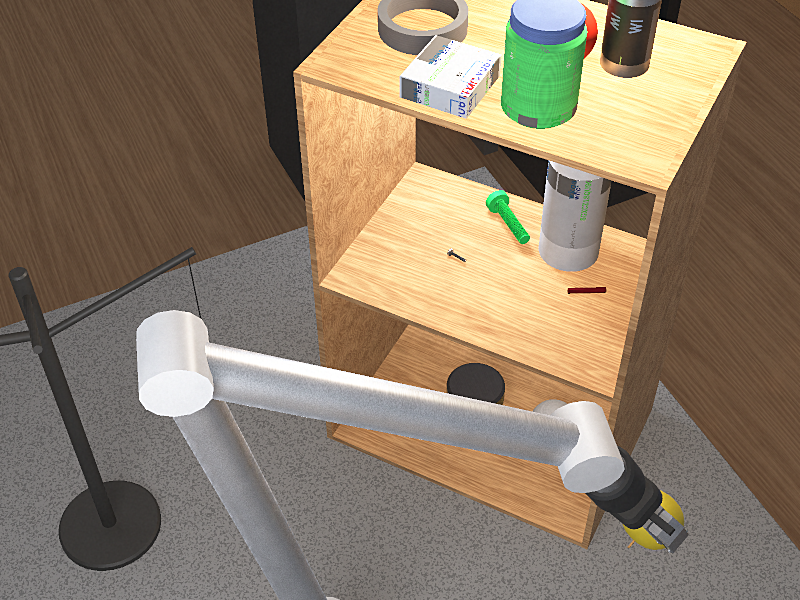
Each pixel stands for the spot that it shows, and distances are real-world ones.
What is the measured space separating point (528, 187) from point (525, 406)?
1414mm

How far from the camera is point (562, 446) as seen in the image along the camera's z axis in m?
1.013

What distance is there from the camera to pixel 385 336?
1.693m

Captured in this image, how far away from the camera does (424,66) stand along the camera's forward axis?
1128 mm

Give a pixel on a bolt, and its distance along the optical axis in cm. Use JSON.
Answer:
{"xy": [507, 215], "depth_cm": 145.0}

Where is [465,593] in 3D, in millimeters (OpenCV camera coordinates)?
(85, 380, 1472)

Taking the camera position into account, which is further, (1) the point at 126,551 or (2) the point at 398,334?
(2) the point at 398,334

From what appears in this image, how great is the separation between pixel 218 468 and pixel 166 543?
0.594m

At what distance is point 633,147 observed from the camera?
108.4 centimetres

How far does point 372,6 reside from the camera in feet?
4.097

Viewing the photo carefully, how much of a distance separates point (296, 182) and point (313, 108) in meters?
1.767

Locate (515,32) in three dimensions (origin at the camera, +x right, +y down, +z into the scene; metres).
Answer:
(0.106, -0.245, 1.041)

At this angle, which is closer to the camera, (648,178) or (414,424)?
(414,424)

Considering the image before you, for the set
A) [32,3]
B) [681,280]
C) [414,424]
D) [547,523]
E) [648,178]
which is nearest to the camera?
[414,424]

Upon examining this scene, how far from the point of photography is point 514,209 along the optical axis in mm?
1488

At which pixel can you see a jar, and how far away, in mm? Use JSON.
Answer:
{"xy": [543, 62], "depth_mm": 1040}

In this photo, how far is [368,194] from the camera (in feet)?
4.732

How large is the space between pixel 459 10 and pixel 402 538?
27.91 inches

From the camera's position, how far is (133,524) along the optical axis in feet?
5.016
